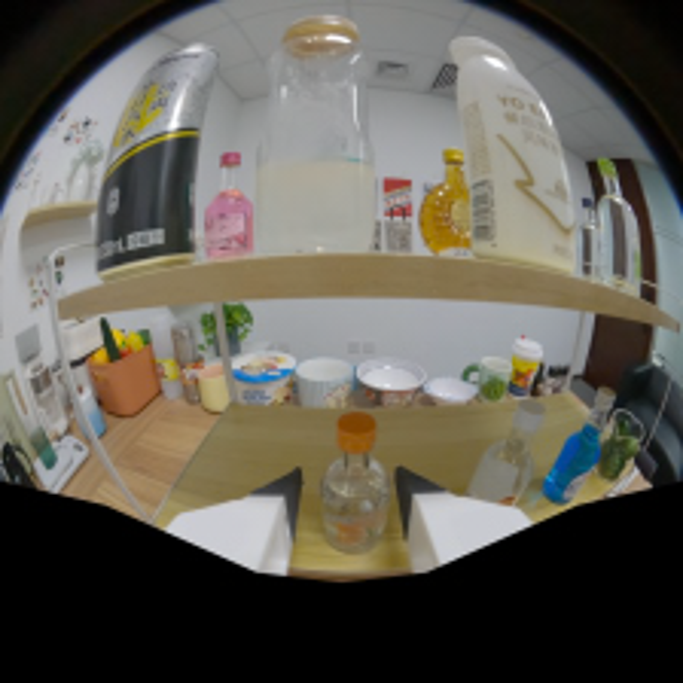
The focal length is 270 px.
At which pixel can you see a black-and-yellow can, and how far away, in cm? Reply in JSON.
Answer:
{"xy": [153, 160], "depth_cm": 6.6}

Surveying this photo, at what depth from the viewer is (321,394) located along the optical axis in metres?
0.517

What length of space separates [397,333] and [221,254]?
1881 mm

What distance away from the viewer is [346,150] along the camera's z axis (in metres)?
0.071

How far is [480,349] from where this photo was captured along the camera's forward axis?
200.4 cm

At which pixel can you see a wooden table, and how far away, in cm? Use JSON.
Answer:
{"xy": [458, 434], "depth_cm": 24.2}

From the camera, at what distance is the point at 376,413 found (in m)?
0.289

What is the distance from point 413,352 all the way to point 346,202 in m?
2.036

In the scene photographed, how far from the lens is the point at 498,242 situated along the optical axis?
3.28 inches

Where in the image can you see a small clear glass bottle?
[355,501]

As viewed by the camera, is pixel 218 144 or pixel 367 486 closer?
pixel 367 486

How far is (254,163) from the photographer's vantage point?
5.234 ft

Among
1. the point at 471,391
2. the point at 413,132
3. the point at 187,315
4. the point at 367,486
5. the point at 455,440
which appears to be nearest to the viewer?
the point at 367,486

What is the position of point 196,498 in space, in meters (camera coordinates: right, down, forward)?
(-0.115, 0.124, 0.161)

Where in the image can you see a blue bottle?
(574, 461)

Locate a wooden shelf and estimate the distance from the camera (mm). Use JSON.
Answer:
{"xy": [199, 285], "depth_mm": 63}

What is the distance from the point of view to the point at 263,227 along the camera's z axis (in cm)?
8.0

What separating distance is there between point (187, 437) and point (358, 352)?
1.663m

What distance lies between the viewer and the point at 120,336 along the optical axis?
0.482 meters

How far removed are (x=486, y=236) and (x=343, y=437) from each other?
10.5cm

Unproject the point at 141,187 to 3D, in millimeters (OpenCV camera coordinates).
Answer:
(-80, -62, 67)

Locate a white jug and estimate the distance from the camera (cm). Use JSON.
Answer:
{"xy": [510, 153], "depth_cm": 6.4}

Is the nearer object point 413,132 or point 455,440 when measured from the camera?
point 455,440
